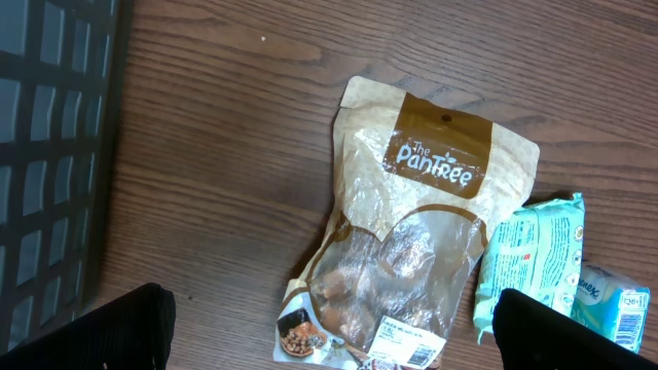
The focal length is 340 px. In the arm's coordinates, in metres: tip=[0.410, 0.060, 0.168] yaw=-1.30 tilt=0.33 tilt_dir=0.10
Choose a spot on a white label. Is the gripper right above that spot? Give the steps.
White label: pixel (405, 345)
Going straight down, the gripper lands at: (316, 199)
Gap right in the image ≈ 0.066 m
Gap up in the image ≈ -0.105 m
Image right, in the arm's axes = (cos(yaw), sin(yaw)) = (cos(-1.30), sin(-1.30)) = (0.267, -0.964)
Image up, in the arm's axes = (-sin(yaw), cos(yaw)) = (0.964, 0.267)
Move = gap right * image right + gap up * image up = 0.066 * (0.267, -0.964) + (-0.105) * (0.964, 0.267) = (-0.084, -0.092) m
New position = tip + move = (0.410, 0.060) + (-0.084, -0.092) = (0.326, -0.032) m
Length of the move = sqrt((-0.084)^2 + (-0.092)^2) = 0.125 m
Lined up (within 0.02 m)? 0.125 >= 0.02, so no
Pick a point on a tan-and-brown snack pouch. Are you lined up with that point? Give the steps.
Tan-and-brown snack pouch: pixel (435, 169)
Going straight down, the gripper lands at: (316, 199)
Gap right in the image ≈ 0.082 m
Gap up in the image ≈ 0.028 m
Image right, in the arm's axes = (cos(yaw), sin(yaw)) = (cos(-1.30), sin(-1.30)) = (0.267, -0.964)
Image up, in the arm's axes = (-sin(yaw), cos(yaw)) = (0.964, 0.267)
Move = gap right * image right + gap up * image up = 0.082 * (0.267, -0.964) + 0.028 * (0.964, 0.267) = (0.049, -0.072) m
New position = tip + move = (0.410, 0.060) + (0.049, -0.072) = (0.459, -0.012) m
Length of the move = sqrt(0.049^2 + (-0.072)^2) = 0.087 m
Lined up (within 0.02 m)? 0.087 >= 0.02, so no
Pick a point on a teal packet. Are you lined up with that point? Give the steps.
Teal packet: pixel (533, 252)
Going straight down, the gripper lands at: (316, 199)
Gap right in the image ≈ 0.166 m
Gap up in the image ≈ -0.036 m
Image right, in the arm's axes = (cos(yaw), sin(yaw)) = (cos(-1.30), sin(-1.30)) = (0.267, -0.964)
Image up, in the arm's axes = (-sin(yaw), cos(yaw)) = (0.964, 0.267)
Move = gap right * image right + gap up * image up = 0.166 * (0.267, -0.964) + (-0.036) * (0.964, 0.267) = (0.010, -0.170) m
New position = tip + move = (0.410, 0.060) + (0.010, -0.170) = (0.420, -0.110) m
Length of the move = sqrt(0.010^2 + (-0.170)^2) = 0.170 m
Lined up (within 0.02 m)? 0.170 >= 0.02, so no
